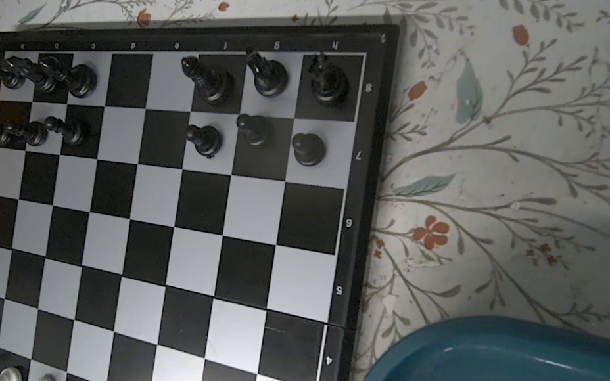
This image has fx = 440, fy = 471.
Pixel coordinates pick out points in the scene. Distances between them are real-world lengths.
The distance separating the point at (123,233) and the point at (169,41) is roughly 111 mm.
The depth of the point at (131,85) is 269 mm.
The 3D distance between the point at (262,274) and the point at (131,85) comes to 137 mm.
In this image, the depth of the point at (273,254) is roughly 232 mm.
